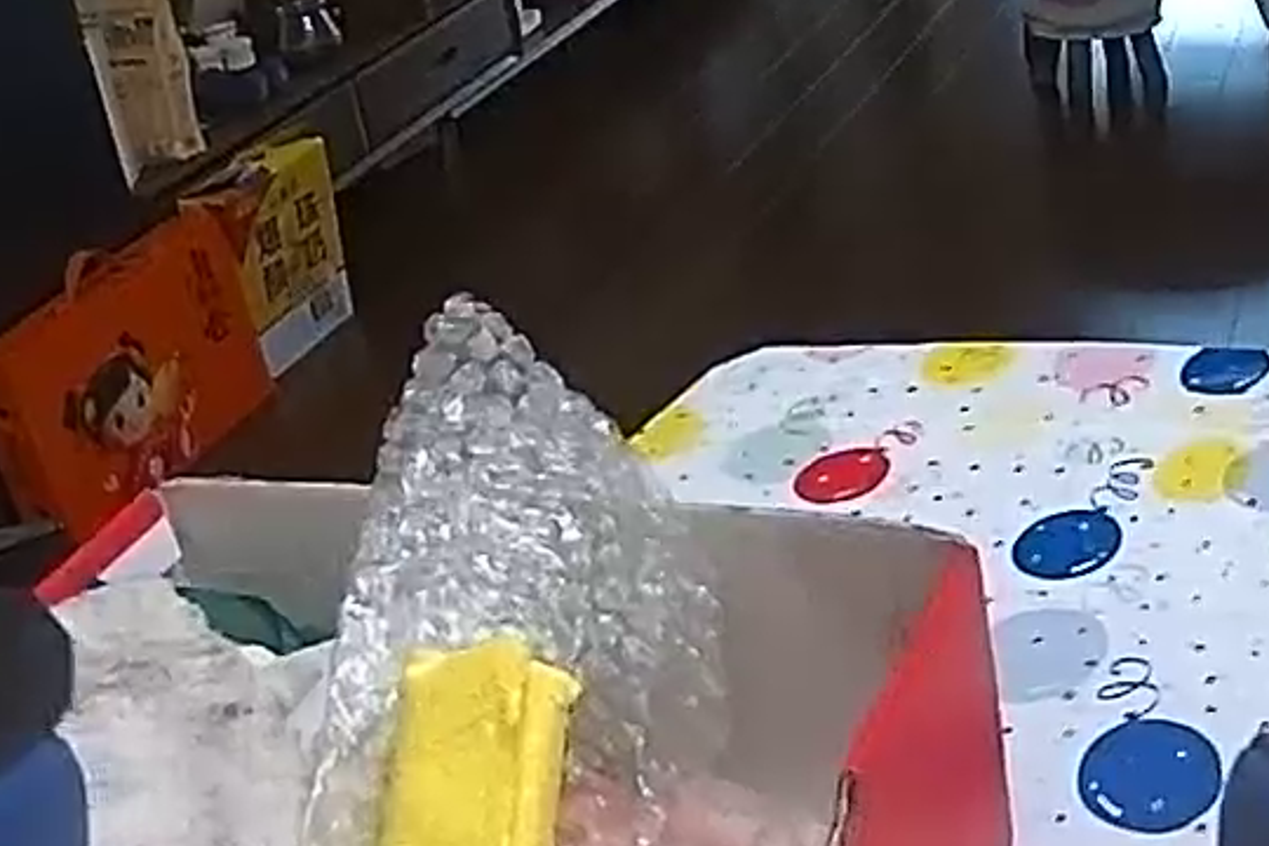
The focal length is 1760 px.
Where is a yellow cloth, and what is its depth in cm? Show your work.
Pixel: (475, 826)
Opposite edges: (377, 818), (557, 838)
Apparent span = √((557 − 377)² + (838 − 818)²) = 181 px
True span ≈ 4.1 cm
Distance = focal length × true span ÷ apparent span = 1760 × 4.1 ÷ 181 = 39.9 cm
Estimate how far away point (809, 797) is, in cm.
49.5
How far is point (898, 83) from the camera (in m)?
3.418
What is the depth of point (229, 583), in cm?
55.4
